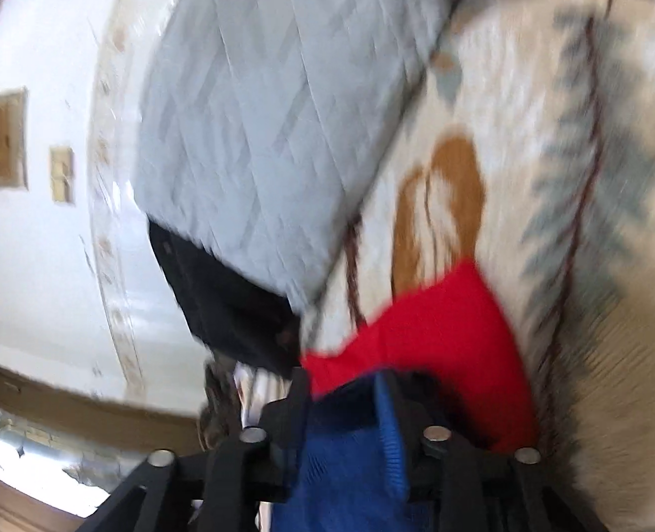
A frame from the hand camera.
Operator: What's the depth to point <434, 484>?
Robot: Estimated at 0.059 m.
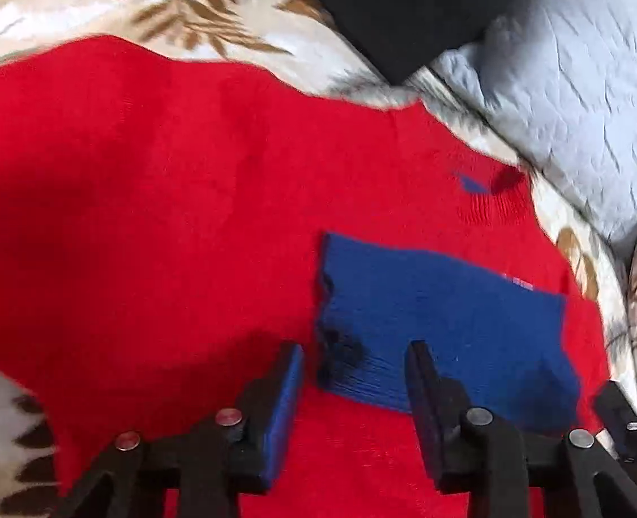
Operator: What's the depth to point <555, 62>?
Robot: Estimated at 0.258 m.
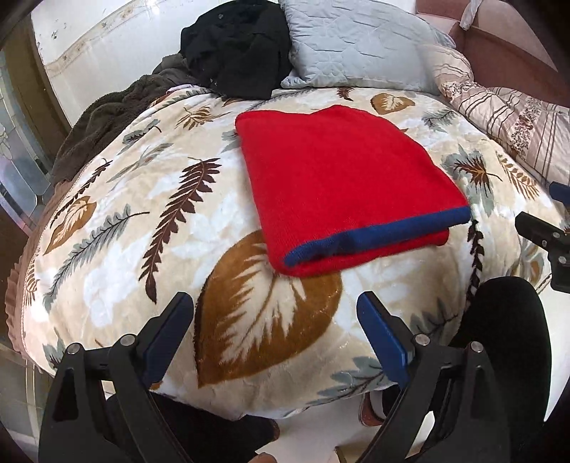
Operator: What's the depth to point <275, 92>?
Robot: Estimated at 0.496 m.
